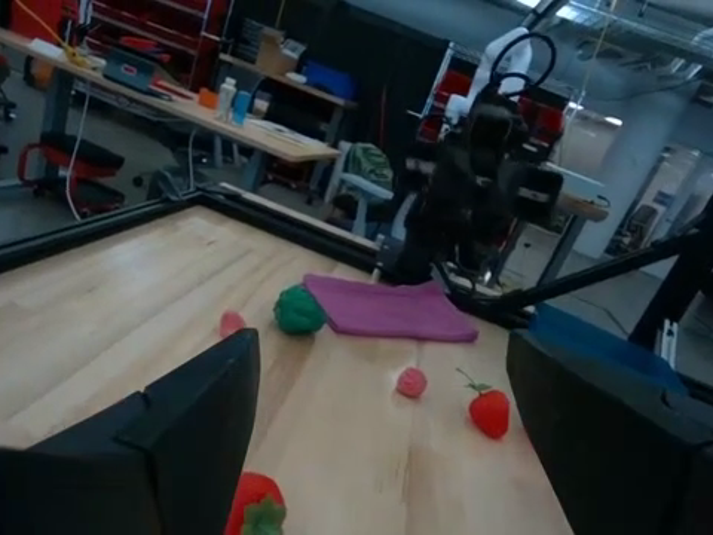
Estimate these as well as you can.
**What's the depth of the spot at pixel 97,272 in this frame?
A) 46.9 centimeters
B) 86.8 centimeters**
A)

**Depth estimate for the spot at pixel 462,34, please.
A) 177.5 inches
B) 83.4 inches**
A)

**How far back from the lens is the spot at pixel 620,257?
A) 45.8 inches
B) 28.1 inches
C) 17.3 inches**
B)

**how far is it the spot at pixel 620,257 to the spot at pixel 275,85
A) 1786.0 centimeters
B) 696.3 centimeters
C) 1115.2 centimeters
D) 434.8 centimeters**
D)

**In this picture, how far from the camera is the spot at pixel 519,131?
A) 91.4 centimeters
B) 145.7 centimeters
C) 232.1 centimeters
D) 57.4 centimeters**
D)

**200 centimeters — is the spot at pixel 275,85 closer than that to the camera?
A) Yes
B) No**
B)

